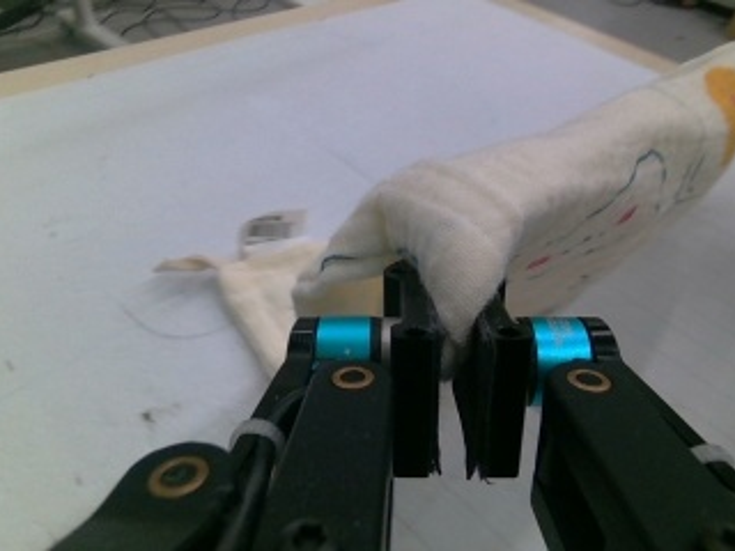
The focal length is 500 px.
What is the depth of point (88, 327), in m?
0.199
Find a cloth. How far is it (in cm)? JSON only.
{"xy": [527, 212], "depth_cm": 10.7}
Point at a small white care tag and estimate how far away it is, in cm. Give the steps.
Location: (269, 233)
Endpoints: (239, 240), (303, 222)
Span in the image = sqrt((303 - 239)^2 + (240 - 222)^2) = 66 px
Real span ≈ 3.4 cm
Distance from the camera = focal length * real span / span in the image = 500 * 3.4 / 66 = 25.8 cm
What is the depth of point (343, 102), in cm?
34.5
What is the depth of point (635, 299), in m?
0.248
